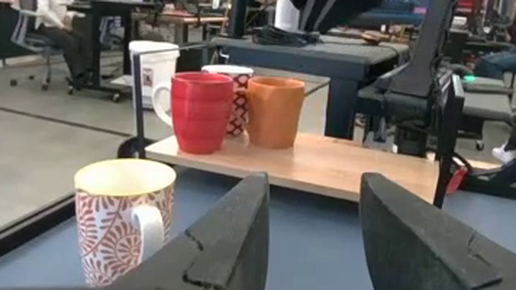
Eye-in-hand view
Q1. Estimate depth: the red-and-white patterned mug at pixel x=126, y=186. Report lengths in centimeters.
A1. 38.5

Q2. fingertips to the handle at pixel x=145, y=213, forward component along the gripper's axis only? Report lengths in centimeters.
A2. 21.9

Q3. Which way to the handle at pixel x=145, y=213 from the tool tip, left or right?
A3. left

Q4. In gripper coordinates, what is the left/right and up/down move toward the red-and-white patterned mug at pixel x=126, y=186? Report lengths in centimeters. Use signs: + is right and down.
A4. -13.2, 13.4

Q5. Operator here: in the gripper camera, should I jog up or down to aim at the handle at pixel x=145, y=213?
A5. down

